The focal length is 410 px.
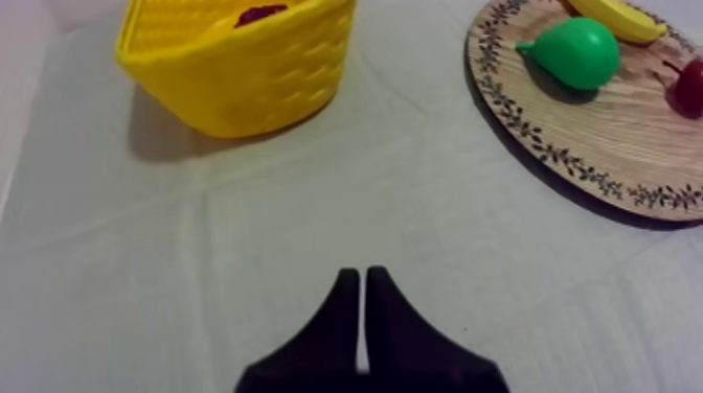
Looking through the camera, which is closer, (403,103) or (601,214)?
(601,214)

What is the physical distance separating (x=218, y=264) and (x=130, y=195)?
120 mm

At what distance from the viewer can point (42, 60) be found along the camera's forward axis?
479 mm

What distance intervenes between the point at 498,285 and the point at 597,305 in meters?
0.074

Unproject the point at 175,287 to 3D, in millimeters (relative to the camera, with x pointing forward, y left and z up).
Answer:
(272, 129, -65)

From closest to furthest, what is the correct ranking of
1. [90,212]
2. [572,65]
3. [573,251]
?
[573,251] → [572,65] → [90,212]

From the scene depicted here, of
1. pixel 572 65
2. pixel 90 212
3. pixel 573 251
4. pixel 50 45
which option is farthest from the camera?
pixel 50 45

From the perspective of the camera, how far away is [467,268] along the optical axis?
0.840 feet

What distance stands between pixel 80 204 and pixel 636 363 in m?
0.476

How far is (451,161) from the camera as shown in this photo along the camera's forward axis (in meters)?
0.300

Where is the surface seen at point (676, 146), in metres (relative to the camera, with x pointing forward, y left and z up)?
(0.278, -0.296, 0.048)

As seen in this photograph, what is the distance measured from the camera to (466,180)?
11.42 inches

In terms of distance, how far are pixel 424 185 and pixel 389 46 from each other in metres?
0.163

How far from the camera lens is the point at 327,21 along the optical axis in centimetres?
25.5

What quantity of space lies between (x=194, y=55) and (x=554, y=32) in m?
0.291

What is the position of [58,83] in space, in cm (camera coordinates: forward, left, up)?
(44.5, 41.5, 16.5)

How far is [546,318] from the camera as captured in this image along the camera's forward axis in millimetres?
231

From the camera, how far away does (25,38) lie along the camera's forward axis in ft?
1.409

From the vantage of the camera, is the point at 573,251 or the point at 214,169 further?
the point at 214,169

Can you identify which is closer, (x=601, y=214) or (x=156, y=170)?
(x=601, y=214)

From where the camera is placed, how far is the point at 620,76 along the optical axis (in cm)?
32.7

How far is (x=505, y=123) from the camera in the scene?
299mm

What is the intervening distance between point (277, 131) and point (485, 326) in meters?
0.224
